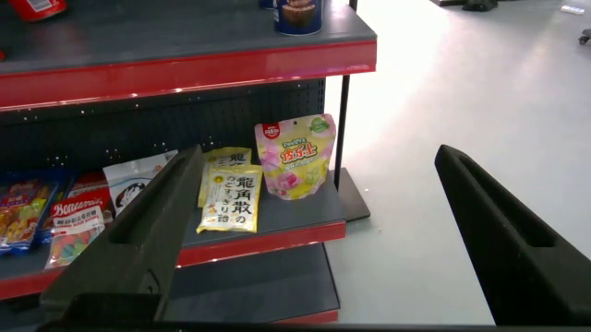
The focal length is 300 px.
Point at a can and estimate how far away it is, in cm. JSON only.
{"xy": [298, 21], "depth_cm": 38.3}
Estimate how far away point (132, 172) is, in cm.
73.4
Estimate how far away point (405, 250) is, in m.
1.31
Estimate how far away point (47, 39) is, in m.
0.41
